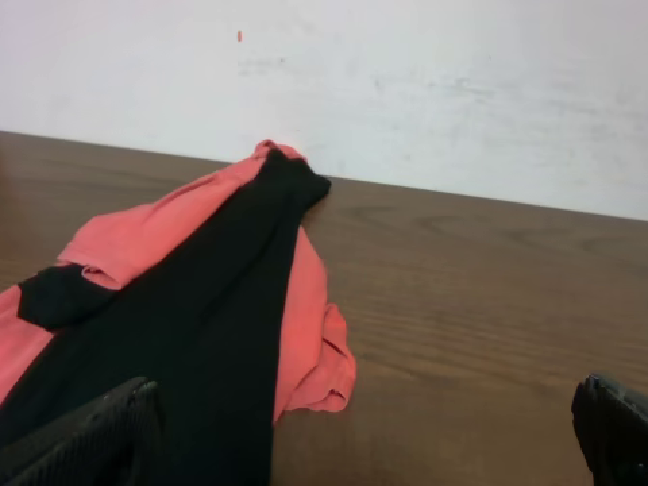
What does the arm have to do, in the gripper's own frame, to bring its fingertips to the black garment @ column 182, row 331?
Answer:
left: 129mm, down: 115mm, forward: 174mm
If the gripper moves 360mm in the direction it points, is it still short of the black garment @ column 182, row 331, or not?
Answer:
nope
